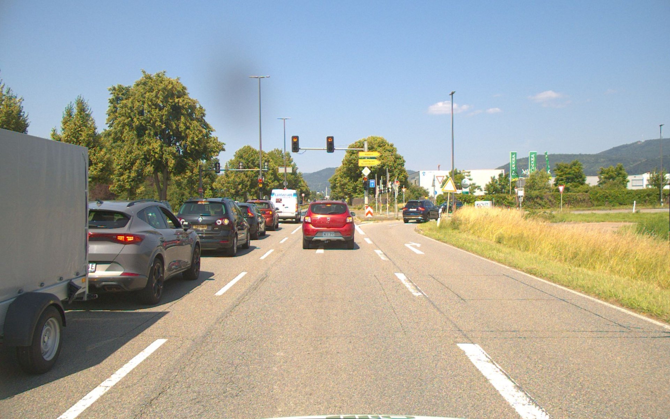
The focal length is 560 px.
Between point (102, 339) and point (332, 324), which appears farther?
point (332, 324)

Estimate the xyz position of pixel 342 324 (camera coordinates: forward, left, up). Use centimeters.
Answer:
(712, -2, -142)

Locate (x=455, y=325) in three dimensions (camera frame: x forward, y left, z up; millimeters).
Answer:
(7094, -1451, -1430)

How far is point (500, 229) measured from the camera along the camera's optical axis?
23.6 metres

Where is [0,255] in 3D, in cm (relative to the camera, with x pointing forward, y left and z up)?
(459, 277, -38)

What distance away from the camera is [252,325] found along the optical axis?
7138 mm

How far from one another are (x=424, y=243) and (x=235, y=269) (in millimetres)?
9952

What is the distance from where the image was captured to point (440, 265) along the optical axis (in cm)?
1384

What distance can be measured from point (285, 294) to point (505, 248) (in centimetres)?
1134

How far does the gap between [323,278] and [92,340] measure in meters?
5.47

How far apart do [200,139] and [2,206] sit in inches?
2582

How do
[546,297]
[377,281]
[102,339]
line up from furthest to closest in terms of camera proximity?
[377,281], [546,297], [102,339]

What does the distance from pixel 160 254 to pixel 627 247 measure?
1132cm

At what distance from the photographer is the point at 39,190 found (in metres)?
5.18

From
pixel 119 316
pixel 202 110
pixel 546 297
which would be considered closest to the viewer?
pixel 119 316

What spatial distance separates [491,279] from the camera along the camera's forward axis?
37.1 ft

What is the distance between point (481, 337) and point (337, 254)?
10.3 m

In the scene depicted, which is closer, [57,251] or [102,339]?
[57,251]

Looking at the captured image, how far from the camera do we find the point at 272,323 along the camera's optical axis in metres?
7.05

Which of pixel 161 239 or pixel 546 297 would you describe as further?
pixel 546 297

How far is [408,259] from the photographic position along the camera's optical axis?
15308 mm

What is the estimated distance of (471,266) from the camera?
13644 mm

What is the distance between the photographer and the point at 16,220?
16.0ft
